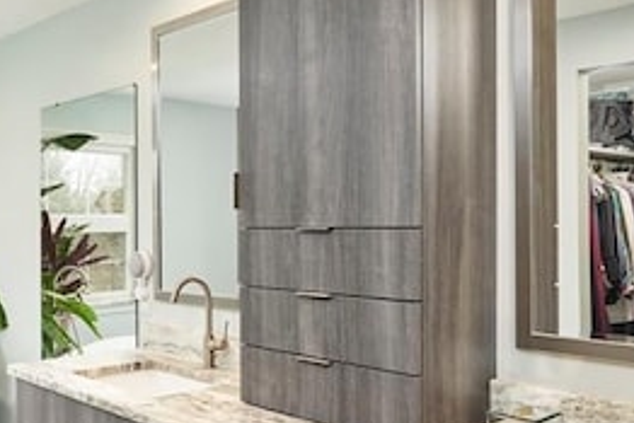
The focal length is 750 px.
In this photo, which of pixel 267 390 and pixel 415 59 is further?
pixel 267 390

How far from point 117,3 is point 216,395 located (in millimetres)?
1838

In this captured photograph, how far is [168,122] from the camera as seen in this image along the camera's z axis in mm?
2873

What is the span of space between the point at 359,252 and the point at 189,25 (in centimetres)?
138

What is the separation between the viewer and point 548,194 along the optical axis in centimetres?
190

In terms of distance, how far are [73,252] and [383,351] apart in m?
2.01

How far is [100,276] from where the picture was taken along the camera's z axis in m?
3.22

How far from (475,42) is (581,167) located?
386 millimetres

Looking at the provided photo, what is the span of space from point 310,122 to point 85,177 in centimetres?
171

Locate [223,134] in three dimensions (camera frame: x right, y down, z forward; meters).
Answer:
(-0.34, -0.27, 2.61)

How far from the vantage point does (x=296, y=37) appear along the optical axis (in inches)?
76.8

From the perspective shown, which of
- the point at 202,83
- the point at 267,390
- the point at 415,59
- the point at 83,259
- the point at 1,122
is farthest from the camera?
the point at 1,122

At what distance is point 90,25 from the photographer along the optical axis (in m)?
3.34

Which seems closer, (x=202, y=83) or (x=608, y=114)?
(x=608, y=114)

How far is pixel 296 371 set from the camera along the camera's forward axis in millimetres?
1952

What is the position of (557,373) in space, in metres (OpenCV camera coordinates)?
(0.55, 0.38, 1.86)

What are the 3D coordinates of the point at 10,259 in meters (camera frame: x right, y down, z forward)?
(-1.64, 0.26, 3.82)

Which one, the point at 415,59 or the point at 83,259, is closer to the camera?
the point at 415,59

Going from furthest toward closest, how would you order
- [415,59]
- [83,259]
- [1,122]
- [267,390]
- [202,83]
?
[1,122], [83,259], [202,83], [267,390], [415,59]

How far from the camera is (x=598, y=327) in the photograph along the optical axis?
1.81 m

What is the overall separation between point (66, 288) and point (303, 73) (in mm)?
1952

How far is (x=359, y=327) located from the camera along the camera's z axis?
1816 millimetres

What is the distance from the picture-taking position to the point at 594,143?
1.84 m
